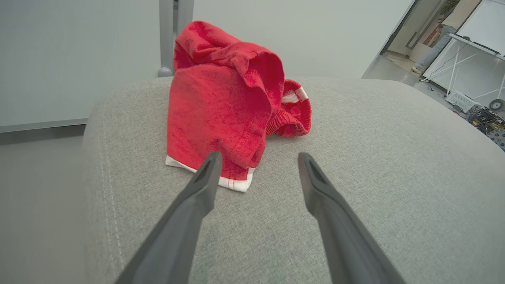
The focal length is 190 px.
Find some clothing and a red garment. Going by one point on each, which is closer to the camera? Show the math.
Clothing: at (447, 30), depth ≈ 279.4 cm
Red garment: at (235, 103), depth ≈ 17.0 cm
Comparison: 17.0 < 279.4
Closer to the camera: red garment
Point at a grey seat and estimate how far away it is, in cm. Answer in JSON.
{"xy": [412, 166], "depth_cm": 28.6}
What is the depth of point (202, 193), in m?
0.081
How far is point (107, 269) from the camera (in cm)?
14.7
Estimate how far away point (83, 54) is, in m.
0.438
